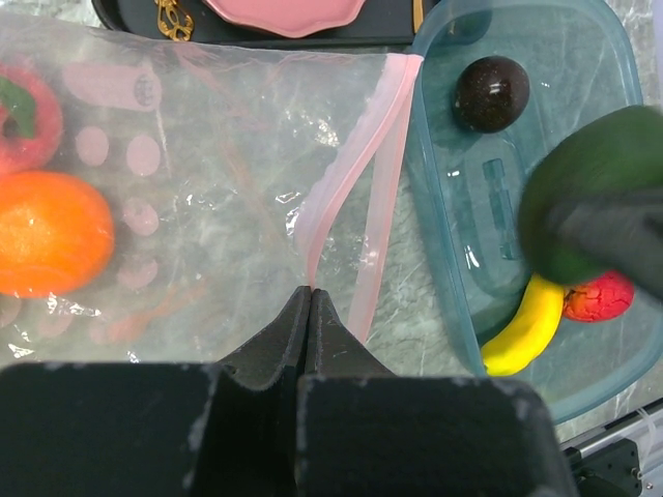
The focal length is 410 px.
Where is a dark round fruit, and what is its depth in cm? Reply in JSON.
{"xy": [492, 93], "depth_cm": 34.1}
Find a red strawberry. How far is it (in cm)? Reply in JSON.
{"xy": [601, 298], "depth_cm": 38.7}
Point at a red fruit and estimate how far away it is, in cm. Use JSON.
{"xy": [26, 115], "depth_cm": 27.1}
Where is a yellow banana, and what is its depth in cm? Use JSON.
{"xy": [523, 326], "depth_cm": 38.0}
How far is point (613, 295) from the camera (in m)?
0.387
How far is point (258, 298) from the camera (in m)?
0.328
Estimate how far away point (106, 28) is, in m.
0.288
